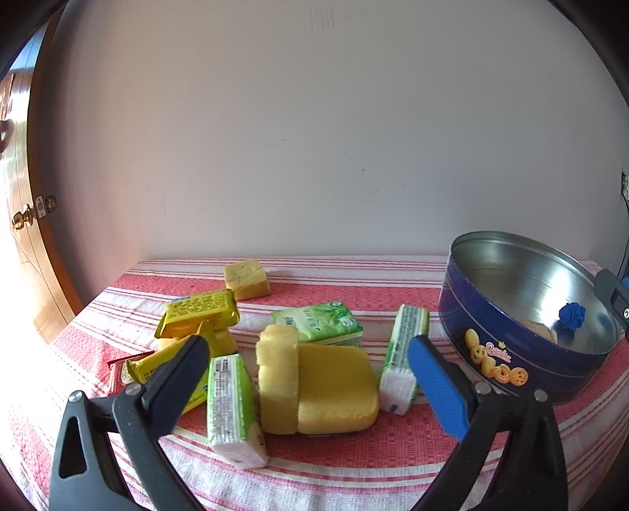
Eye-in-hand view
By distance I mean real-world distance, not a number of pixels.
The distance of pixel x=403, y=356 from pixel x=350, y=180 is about 26.6 centimetres.
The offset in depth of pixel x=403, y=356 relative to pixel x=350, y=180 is -19.5 centimetres.
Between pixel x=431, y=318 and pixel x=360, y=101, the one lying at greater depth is pixel x=360, y=101.
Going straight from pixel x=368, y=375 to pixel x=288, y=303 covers 14.7 centimetres.
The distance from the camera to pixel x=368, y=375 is 14.4 centimetres.
